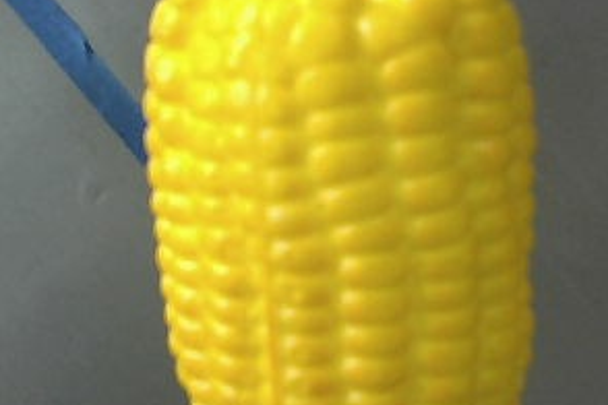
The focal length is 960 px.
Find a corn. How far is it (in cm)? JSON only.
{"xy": [336, 288], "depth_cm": 11.0}
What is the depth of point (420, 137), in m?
0.107
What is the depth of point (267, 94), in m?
0.106
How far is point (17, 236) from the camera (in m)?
0.266
